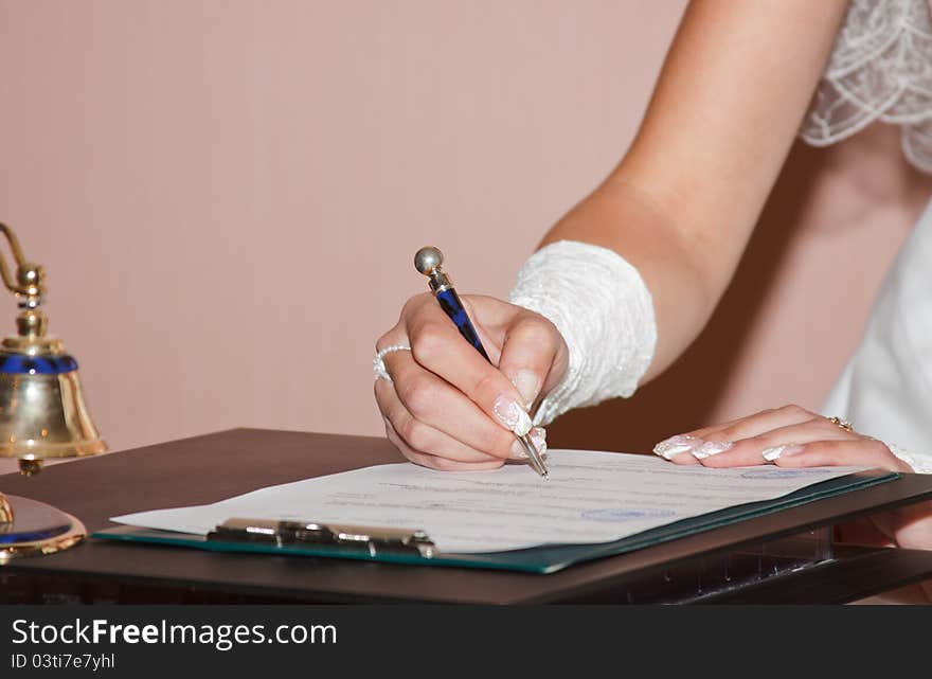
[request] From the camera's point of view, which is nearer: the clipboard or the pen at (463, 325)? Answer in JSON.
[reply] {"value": "clipboard"}
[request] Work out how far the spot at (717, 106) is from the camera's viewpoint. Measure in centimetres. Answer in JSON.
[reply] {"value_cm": 146.7}
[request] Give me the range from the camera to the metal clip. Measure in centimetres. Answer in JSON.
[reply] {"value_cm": 85.1}
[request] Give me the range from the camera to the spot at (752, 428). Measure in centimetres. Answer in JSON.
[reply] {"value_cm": 106.5}
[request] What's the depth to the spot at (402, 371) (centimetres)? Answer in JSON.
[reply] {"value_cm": 113.3}
